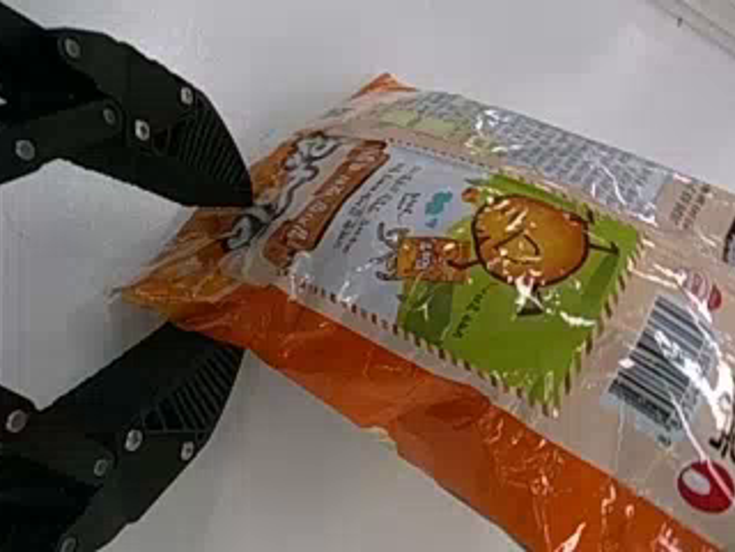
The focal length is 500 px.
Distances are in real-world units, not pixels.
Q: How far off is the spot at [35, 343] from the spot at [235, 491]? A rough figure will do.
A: 8 centimetres
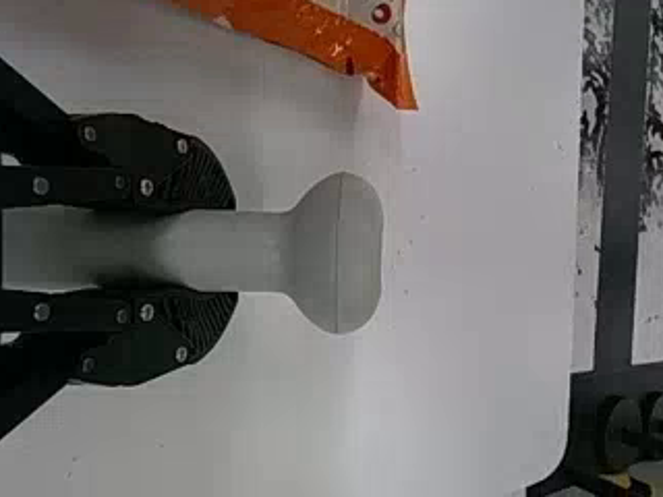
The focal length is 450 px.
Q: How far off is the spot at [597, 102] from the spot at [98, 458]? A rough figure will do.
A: 208 centimetres
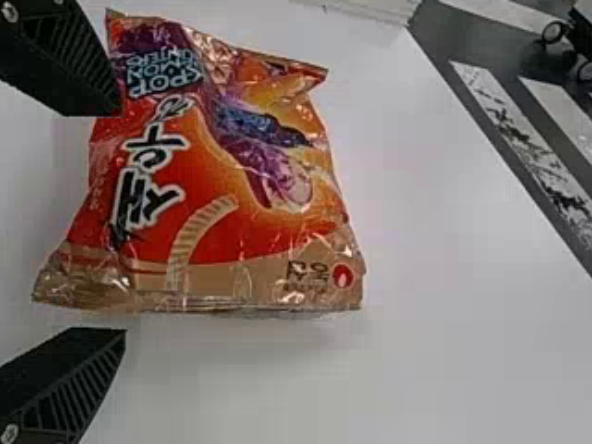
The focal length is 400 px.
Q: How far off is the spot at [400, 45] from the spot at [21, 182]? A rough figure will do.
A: 48 centimetres
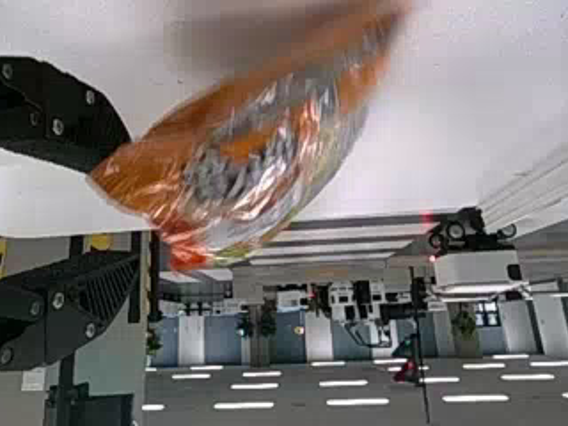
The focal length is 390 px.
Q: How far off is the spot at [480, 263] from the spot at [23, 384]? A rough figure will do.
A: 396 centimetres
